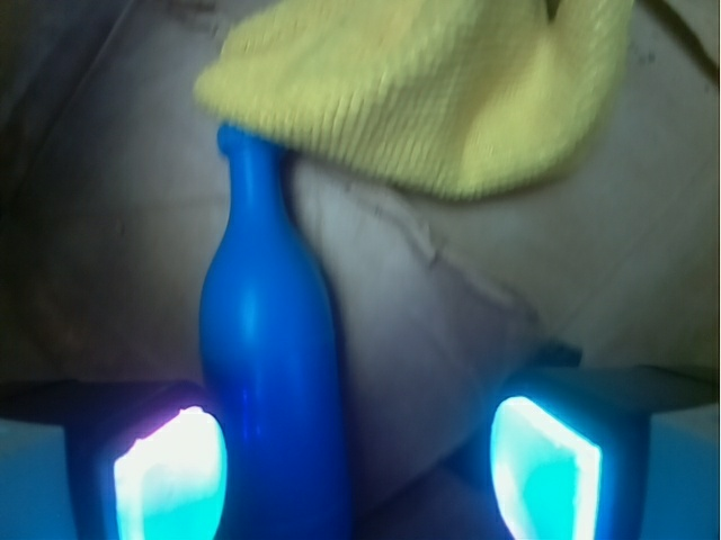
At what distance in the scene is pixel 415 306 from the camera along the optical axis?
10.7 cm

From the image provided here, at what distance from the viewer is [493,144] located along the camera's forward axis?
0.10 meters

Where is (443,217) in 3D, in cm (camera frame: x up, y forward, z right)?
(1.6, 10.5, 2.9)

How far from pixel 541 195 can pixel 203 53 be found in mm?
105

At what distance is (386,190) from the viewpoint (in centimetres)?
10.7

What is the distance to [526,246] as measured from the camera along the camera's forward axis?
10.2 centimetres

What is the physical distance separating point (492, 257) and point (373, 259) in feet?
0.11

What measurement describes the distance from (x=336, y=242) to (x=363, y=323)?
2.5cm

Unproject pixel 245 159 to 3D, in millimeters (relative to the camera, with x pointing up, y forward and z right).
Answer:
(30, 96, -25)

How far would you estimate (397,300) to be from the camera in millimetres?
108

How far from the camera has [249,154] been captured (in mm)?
96

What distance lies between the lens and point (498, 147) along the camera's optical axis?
9.7 cm

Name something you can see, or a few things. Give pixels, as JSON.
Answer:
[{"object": "crumpled yellow knitted cloth", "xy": [438, 97]}]

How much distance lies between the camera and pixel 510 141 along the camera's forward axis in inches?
3.78
